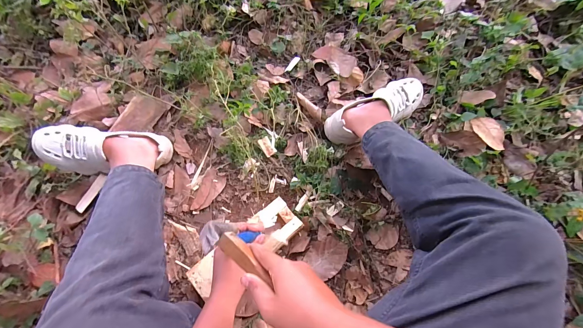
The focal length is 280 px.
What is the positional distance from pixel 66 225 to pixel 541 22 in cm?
154.6

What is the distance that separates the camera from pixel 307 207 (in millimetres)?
684

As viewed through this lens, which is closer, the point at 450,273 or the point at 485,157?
the point at 450,273

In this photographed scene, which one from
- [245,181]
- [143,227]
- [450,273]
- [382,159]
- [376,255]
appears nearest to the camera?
[450,273]

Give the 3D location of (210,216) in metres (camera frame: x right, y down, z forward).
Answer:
(-0.206, 0.134, 0.707)

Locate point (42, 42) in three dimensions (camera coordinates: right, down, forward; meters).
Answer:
(-0.815, -0.397, 0.907)

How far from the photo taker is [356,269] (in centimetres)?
62.4

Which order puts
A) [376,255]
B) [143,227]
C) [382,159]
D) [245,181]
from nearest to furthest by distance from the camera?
[143,227] < [382,159] < [376,255] < [245,181]

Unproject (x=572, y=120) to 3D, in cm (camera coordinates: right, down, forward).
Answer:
(66.3, -10.3, 65.5)

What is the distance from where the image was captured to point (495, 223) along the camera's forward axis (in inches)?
15.49

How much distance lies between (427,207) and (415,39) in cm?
59.2

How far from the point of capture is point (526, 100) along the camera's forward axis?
778mm

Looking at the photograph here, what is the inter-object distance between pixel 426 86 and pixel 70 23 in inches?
39.58

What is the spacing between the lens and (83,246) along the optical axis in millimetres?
461

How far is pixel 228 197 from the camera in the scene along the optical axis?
2.351 ft

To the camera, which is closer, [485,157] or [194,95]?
[485,157]

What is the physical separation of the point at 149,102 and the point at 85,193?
0.288 metres

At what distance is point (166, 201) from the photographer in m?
0.720

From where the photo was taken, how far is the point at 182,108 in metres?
0.741

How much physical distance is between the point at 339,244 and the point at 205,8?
78.7cm

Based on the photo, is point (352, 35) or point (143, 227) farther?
point (352, 35)

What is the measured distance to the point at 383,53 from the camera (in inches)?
34.78

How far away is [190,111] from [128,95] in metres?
0.217
